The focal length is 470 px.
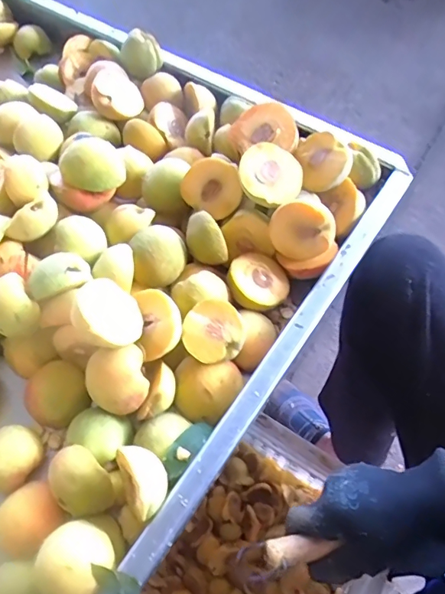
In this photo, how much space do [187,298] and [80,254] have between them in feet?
0.375

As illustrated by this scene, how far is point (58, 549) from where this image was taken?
34.1cm

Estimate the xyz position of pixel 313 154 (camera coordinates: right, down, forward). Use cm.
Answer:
(9.8, -15.4, 50.3)

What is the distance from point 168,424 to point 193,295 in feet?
0.395

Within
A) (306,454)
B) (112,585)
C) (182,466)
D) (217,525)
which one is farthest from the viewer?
(217,525)

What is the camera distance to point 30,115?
1.802 ft

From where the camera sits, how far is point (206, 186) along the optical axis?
496mm

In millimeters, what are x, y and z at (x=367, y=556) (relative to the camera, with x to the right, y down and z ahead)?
(114, 203, 367)

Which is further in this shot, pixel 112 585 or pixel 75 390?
pixel 75 390

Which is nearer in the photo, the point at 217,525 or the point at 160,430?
the point at 160,430

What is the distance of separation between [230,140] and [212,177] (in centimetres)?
7.5

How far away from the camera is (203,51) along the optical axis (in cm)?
152.6

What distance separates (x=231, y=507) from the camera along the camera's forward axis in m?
0.617

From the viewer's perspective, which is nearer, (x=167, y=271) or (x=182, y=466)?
(x=182, y=466)

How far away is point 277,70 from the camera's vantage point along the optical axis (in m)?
1.440

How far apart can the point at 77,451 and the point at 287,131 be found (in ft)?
1.249

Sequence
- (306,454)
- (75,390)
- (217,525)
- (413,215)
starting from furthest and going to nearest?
(413,215), (217,525), (306,454), (75,390)

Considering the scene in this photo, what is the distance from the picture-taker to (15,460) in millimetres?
406

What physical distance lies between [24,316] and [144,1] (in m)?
1.489

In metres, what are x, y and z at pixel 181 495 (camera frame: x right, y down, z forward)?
(-0.032, 0.155, 0.365)

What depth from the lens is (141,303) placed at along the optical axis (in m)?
0.433

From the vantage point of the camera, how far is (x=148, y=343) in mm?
419

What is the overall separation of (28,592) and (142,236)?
1.029 ft
